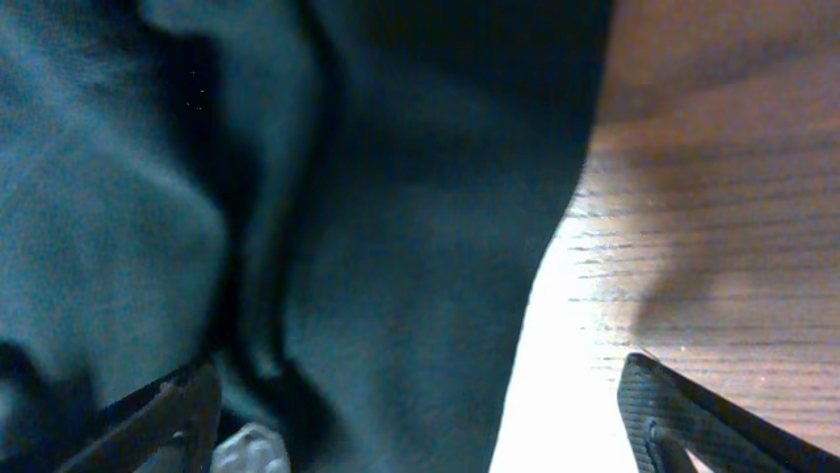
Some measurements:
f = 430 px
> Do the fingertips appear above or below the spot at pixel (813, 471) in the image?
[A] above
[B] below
[A]
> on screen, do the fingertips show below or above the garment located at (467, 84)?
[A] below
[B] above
[A]
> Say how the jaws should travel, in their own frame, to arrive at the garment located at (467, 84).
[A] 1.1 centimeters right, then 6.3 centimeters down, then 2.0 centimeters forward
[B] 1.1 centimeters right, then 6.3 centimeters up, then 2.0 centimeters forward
[B]
